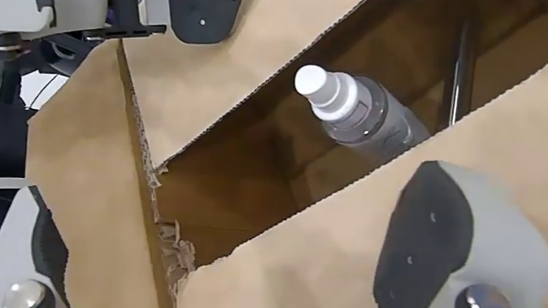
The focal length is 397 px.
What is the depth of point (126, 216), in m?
0.221
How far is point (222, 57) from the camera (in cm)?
21.3
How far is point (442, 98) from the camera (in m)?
0.275
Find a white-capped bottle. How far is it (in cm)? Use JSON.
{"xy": [350, 114], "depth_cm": 20.0}
